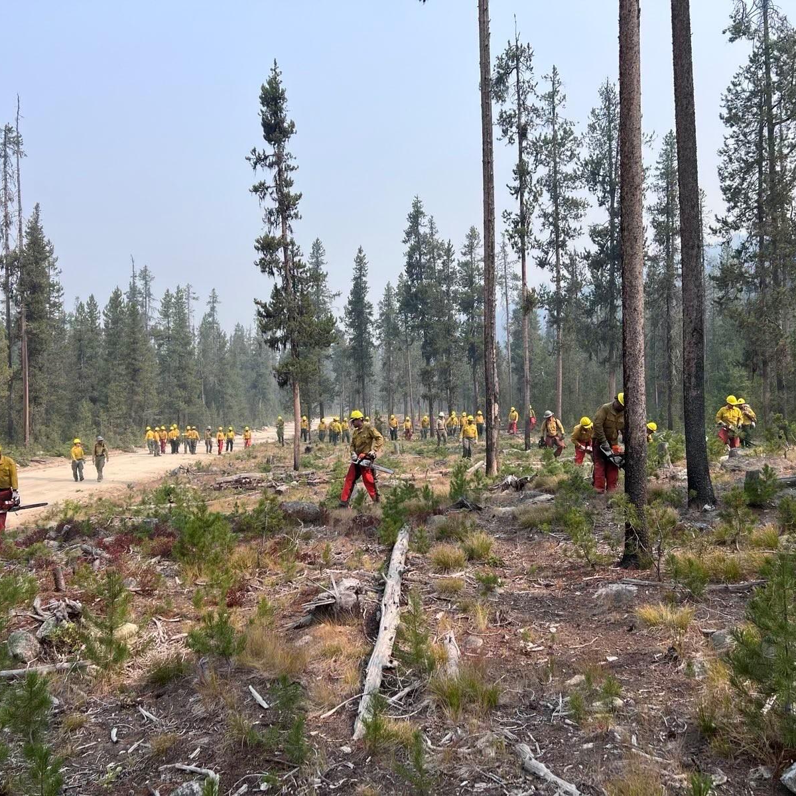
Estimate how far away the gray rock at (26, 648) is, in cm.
506.6
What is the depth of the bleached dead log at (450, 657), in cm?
445.3
